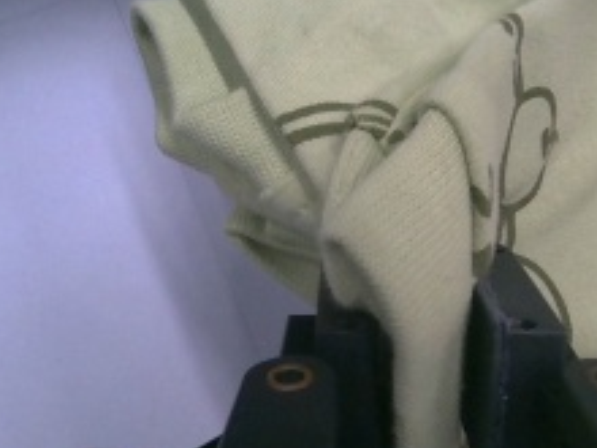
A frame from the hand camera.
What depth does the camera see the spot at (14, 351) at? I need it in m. about 0.188 metres
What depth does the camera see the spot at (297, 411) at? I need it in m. about 0.066 metres
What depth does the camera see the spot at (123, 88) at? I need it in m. about 0.227 metres
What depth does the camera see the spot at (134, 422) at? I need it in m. about 0.174 metres
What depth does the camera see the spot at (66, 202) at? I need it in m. about 0.209 metres
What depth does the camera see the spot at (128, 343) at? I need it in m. about 0.185 metres
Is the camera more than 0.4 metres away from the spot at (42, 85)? no
